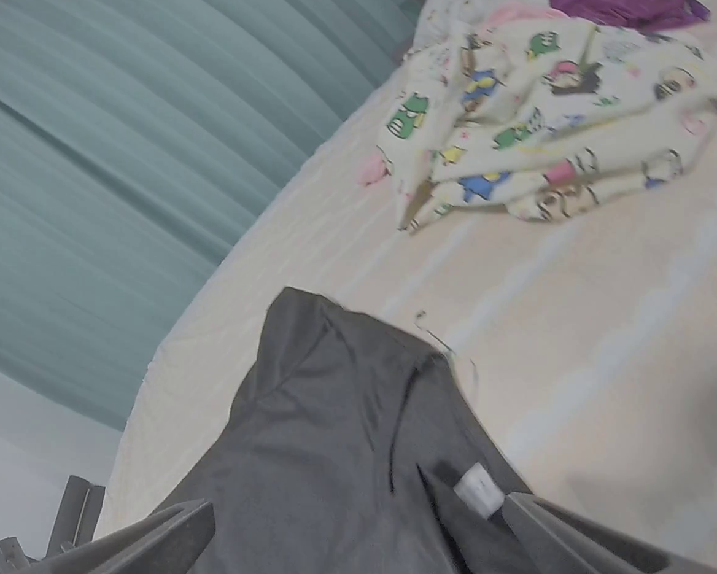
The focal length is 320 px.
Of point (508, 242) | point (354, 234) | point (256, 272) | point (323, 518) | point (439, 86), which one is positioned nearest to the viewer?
point (323, 518)

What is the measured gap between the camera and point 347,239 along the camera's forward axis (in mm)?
415

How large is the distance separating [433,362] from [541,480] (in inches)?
3.68

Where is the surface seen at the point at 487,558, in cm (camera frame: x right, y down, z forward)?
(5.5, 10.9, 9.7)

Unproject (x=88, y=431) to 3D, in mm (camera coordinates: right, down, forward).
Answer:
(-2008, 980, 1724)

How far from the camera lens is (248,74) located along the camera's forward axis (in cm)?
121.2

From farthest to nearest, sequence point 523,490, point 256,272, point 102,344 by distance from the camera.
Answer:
point 102,344 → point 256,272 → point 523,490

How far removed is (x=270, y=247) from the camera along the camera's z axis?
2.339ft

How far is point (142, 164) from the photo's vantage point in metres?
1.25

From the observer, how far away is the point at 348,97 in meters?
1.36

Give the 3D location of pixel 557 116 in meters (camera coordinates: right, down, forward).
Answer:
(0.132, -0.118, 0.186)

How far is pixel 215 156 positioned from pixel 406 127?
1.32 m

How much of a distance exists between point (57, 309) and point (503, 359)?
2.17 meters

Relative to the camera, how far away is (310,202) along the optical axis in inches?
26.84

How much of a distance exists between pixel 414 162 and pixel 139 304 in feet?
5.88

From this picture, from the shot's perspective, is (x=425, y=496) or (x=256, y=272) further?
(x=256, y=272)

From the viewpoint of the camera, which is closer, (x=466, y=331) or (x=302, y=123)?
(x=466, y=331)

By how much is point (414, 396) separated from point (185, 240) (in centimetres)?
158.6

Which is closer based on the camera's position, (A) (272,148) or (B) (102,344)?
(A) (272,148)

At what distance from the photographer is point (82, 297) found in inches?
55.93

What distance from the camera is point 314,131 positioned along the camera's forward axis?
139.3cm

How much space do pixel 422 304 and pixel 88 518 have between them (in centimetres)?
248.4

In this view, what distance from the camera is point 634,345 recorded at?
0.12 metres
